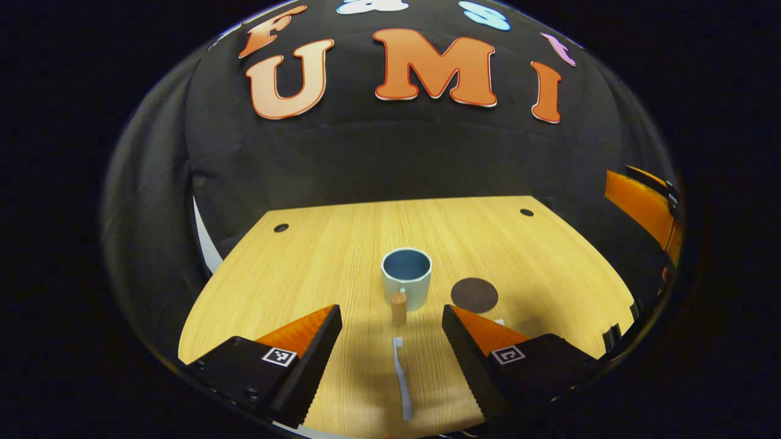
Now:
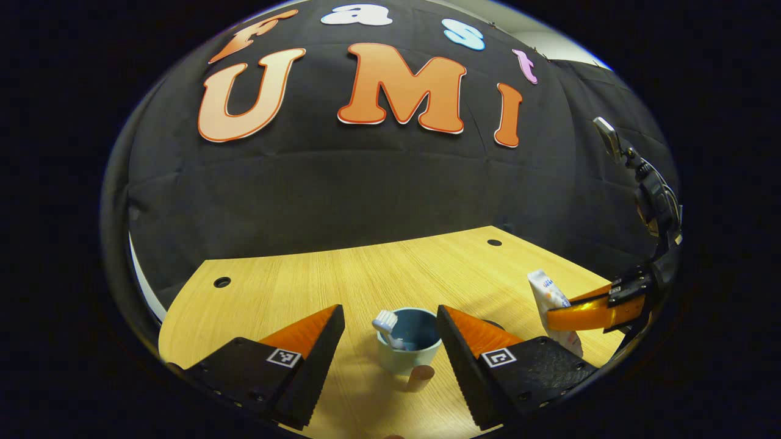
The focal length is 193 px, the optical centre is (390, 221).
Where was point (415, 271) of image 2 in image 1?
[442, 224]
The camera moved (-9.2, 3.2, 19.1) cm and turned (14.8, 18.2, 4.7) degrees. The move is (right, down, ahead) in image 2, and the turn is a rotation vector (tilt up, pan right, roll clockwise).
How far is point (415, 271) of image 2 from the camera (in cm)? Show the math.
Same point in image 1: (442, 224)
Lens distortion: too large to triangulate
Depth by eye ≈ 51.0 cm
